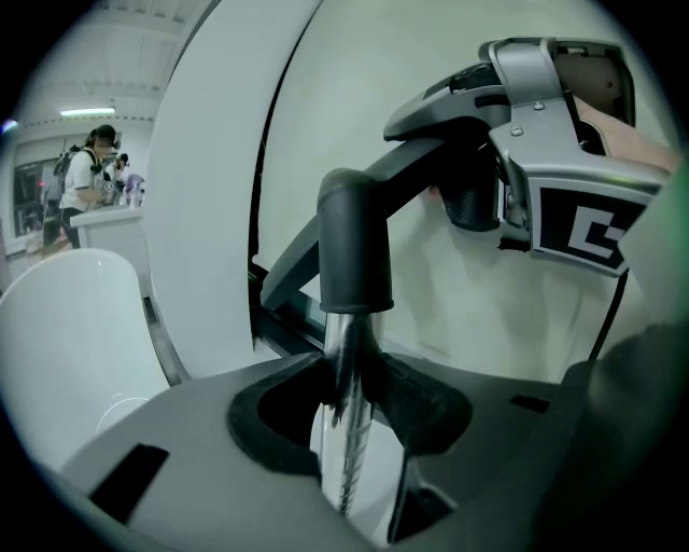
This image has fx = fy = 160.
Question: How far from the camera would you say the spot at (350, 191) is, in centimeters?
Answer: Around 8 cm.

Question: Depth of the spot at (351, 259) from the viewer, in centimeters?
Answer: Its depth is about 8 cm.

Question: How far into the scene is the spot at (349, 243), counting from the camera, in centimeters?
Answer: Around 8 cm.

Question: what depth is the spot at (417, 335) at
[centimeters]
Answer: The depth is 15 cm.

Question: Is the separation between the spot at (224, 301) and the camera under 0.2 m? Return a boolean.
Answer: False

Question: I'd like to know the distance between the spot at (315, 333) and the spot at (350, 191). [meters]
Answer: 0.53 m or so.

